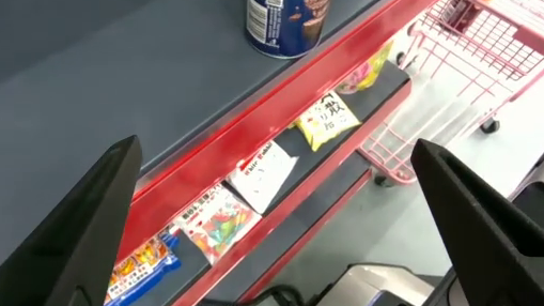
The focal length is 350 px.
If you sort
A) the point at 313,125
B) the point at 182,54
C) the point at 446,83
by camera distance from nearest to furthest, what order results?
the point at 182,54
the point at 313,125
the point at 446,83

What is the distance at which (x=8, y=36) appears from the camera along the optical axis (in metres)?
0.282

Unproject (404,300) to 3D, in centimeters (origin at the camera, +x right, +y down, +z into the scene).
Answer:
(34.0, 37.9, 90.0)

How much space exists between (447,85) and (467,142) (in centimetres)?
27.1

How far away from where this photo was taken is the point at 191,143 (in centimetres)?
24.4

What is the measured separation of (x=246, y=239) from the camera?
62.7 centimetres

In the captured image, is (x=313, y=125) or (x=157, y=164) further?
(x=313, y=125)

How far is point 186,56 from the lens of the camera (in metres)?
0.283

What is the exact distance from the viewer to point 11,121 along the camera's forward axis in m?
0.242

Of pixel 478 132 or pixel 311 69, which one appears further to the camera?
pixel 478 132

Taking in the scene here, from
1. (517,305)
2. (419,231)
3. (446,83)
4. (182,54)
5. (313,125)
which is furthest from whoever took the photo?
(446,83)

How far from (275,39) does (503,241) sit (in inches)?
8.88

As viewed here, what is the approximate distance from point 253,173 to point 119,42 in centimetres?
39.9

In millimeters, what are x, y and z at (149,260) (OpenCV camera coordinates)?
(-201, 176, 554)

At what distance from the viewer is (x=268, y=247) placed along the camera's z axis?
1009 millimetres

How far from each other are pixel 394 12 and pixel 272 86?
16.0 centimetres

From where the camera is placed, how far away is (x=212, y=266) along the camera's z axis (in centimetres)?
59.1

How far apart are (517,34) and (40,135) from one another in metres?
0.807

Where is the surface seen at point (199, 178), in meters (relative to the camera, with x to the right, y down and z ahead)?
(-0.053, 0.019, 0.254)

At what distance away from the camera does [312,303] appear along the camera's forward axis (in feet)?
2.944

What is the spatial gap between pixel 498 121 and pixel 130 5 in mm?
1497

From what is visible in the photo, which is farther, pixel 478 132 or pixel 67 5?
pixel 478 132

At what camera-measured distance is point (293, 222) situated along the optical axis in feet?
3.459
